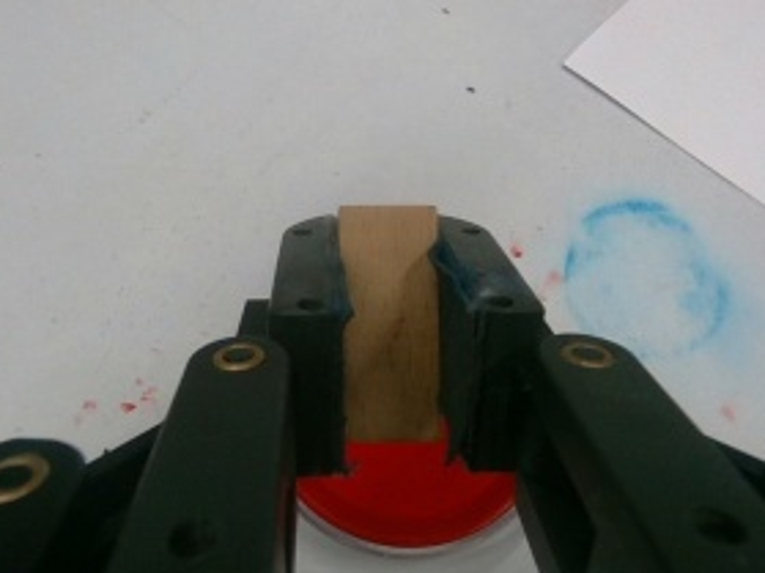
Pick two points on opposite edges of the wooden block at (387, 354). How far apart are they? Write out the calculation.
Physical span ~ 4.0 cm
Edge pixels: (387, 206), (387, 440)
Span in pixels = 440 - 206 = 234 px
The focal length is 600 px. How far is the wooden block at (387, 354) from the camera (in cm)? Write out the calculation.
Distance = focal length * physical span / span in pixels = 600 * 4.0 / 234 = 10.3 cm
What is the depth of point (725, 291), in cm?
16.8
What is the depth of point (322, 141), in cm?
19.4
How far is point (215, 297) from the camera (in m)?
0.180
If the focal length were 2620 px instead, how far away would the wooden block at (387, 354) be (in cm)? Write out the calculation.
Distance = focal length * physical span / span in pixels = 2620 * 4.0 / 234 = 44.8 cm
